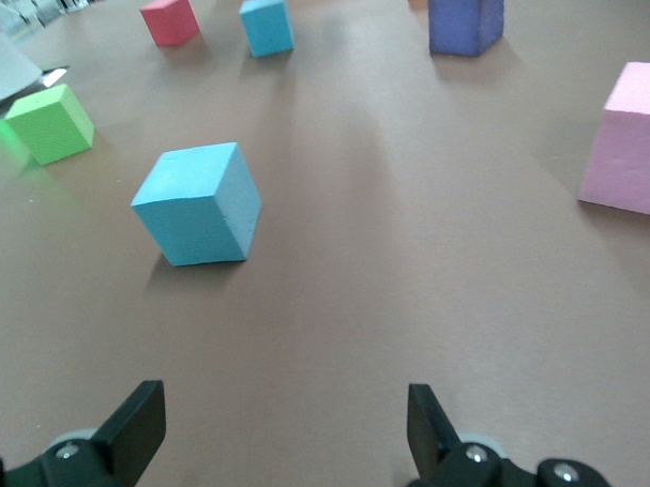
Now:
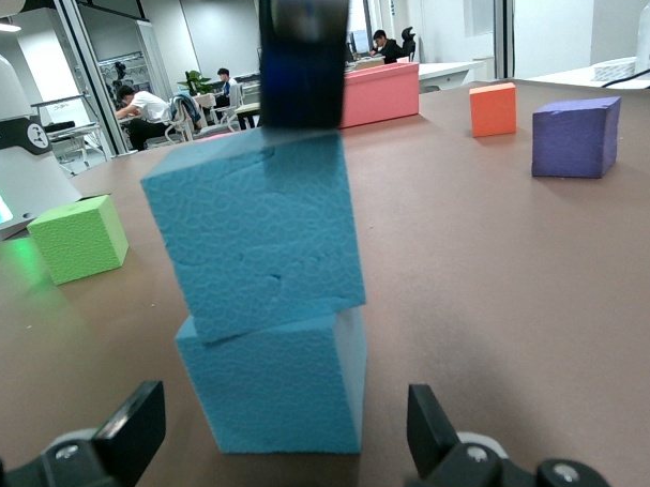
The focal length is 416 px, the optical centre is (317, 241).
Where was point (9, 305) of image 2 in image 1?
[9, 184]
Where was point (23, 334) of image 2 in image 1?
[28, 207]
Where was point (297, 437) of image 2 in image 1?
[203, 261]
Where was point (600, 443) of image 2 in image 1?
[360, 256]
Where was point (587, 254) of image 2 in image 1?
[425, 133]
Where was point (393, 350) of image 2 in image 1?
[273, 208]
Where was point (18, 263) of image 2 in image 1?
[4, 146]
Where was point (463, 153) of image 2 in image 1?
[389, 20]
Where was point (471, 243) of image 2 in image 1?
[353, 123]
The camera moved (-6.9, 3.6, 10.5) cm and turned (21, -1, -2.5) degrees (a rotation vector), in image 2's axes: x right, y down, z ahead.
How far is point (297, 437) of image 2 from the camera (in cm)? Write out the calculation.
In image 1: (203, 261)
Lens distortion: small
Without the rotation = (203, 261) rotated by (-21, 1, 2.5) degrees = (197, 418)
Disparity in x = 197 - 297 = -100 px
Pixels from centre = 197 - 317 = -120 px
Depth = (focal length · move right - pixels from centre · move ahead) / disparity = (416 · (-6.9) - (-120) · 10.5) / (-100) = (-2870.4 - (-1260)) / (-100) = -1610.4 / (-100) = 16.1 cm
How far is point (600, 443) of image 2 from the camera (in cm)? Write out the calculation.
In image 1: (360, 256)
Lens distortion: small
Without the rotation = (360, 256) rotated by (-21, 1, 2.5) degrees = (367, 421)
Disparity in x = 367 - 600 = -233 px
Pixels from centre = 367 - 317 = 50 px
Depth = (focal length · move right - pixels from centre · move ahead) / disparity = (416 · (-6.9) - 50 · 10.5) / (-233) = (-2870.4 - 525) / (-233) = -3395.4 / (-233) = 14.6 cm
